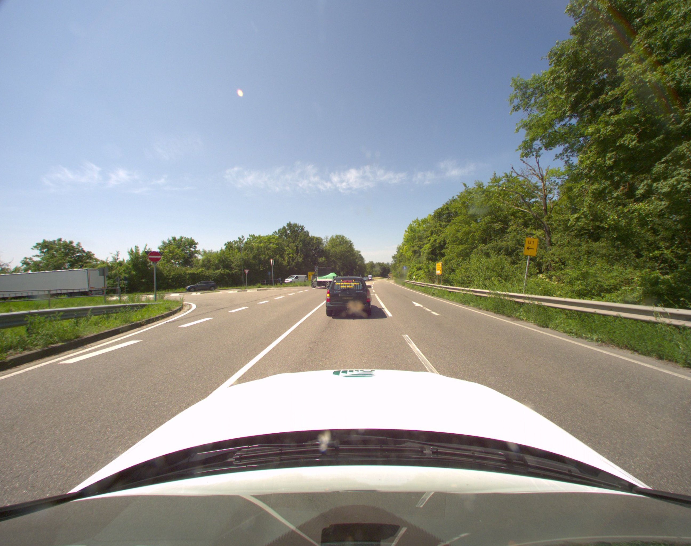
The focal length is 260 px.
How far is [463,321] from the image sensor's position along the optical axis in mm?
8010

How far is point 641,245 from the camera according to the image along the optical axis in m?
9.77

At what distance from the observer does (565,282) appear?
9.32 meters

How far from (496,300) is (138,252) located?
49.2m

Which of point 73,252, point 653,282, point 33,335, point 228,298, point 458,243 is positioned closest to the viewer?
point 33,335

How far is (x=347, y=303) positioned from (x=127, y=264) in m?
46.0

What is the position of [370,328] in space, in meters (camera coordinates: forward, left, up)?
(7.15, -0.57, -1.57)

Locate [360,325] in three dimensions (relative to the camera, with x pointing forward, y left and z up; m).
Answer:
(7.67, -0.31, -1.57)

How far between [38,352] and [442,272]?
2140 centimetres

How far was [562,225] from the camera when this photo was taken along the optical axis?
1337 centimetres

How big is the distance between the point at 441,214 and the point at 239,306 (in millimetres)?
26747

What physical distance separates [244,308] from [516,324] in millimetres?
10423

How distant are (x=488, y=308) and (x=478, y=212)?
10.4m

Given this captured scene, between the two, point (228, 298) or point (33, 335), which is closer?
point (33, 335)

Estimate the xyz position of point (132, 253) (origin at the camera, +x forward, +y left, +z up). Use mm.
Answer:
(39299, 33057, 2648)

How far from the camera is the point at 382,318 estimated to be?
28.6 feet

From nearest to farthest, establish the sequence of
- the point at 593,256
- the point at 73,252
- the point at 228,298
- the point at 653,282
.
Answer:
1. the point at 653,282
2. the point at 593,256
3. the point at 228,298
4. the point at 73,252

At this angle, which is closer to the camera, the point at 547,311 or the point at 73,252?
the point at 547,311

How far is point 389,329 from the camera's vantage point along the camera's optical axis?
704 cm

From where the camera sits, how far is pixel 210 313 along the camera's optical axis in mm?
10326

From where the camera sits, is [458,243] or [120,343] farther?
[458,243]

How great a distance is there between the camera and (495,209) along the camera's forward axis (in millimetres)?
18495

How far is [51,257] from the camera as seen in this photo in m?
40.6
